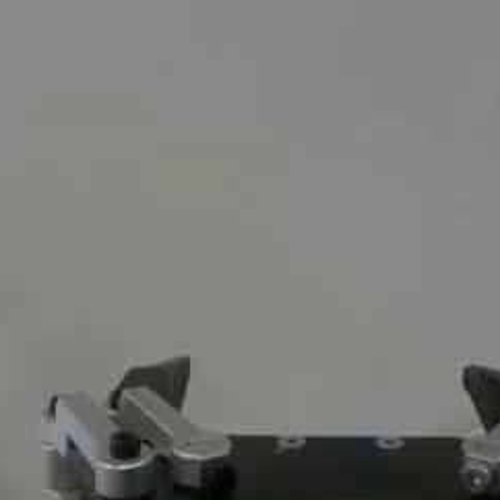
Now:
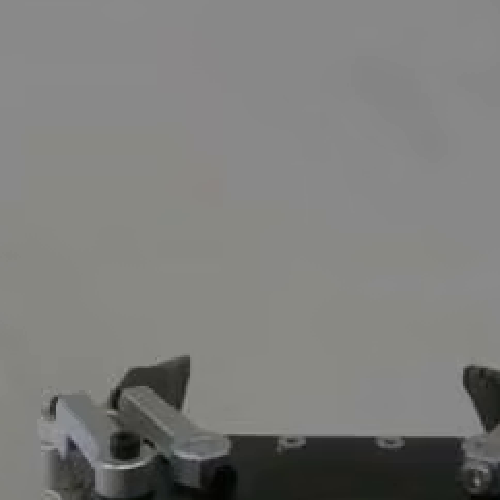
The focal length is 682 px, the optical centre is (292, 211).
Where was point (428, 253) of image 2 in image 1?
[442, 223]
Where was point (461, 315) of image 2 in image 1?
[474, 285]
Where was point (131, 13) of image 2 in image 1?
out of view
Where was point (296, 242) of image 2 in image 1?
[310, 210]
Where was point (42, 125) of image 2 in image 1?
[57, 89]
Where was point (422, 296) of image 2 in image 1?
[435, 266]
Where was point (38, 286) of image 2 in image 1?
[51, 251]
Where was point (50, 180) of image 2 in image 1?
[65, 145]
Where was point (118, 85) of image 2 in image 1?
[133, 50]
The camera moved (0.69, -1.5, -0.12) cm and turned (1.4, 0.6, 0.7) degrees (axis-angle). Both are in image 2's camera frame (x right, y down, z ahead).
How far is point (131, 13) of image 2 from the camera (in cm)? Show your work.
In image 1: out of view, so can't triangulate
Depth: about 62.2 cm
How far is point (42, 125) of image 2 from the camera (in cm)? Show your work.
In image 1: (57, 89)
Lens distortion: small
Without the rotation = (57, 89) rotated by (-1.4, -0.6, -0.7) degrees = (49, 109)
Disparity in y = 109 - 125 = -16 px
Pixels from centre = 109 - 211 = -102 px
Depth = (focal length * move down - pixels from centre * move ahead) / disparity = (682 * (-1.5) - (-102) * (-0.12)) / (-16) = (-1023 - 12.24) / (-16) = -1035.24 / (-16) = 64.7 cm
